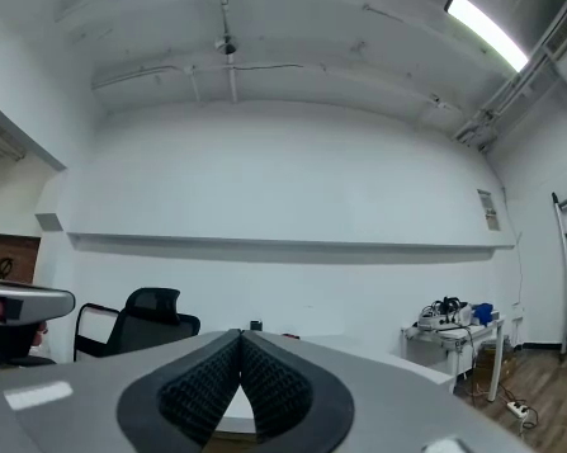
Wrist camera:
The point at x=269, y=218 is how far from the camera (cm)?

Around 82.6 centimetres.

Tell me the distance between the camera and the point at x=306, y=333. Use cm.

Around 81.0 centimetres.

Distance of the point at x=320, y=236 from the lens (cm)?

Around 84.2 centimetres.

